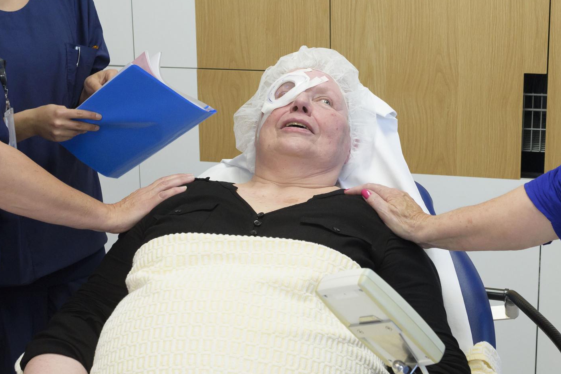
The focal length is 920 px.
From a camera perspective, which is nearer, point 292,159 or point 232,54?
point 292,159

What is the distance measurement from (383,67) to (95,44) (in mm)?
816

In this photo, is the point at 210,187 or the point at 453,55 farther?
the point at 453,55

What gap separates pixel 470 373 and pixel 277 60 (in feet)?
4.06

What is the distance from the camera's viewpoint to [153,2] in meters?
2.73

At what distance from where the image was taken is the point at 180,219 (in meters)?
1.73

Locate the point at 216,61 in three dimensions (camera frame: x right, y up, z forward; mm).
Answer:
(-190, 374, 2719)

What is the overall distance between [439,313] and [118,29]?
157 cm

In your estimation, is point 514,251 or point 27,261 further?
point 514,251

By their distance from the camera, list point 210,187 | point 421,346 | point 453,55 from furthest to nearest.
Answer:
point 453,55 > point 210,187 > point 421,346

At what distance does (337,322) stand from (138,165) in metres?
1.01

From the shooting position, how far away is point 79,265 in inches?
85.7

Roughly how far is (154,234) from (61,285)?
52 centimetres

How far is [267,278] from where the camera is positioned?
1.51m

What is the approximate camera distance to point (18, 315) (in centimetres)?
213

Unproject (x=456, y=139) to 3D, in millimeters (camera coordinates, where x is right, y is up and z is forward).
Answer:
(501, 137, 2588)

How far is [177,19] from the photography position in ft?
8.92

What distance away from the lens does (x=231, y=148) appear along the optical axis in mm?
2765

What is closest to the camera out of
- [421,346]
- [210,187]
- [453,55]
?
[421,346]

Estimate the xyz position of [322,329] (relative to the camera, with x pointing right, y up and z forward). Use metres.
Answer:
(0.07, -0.22, 1.45)

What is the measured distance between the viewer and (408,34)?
2.53m

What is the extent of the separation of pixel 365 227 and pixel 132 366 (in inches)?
19.5

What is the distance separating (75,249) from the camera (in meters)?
2.11
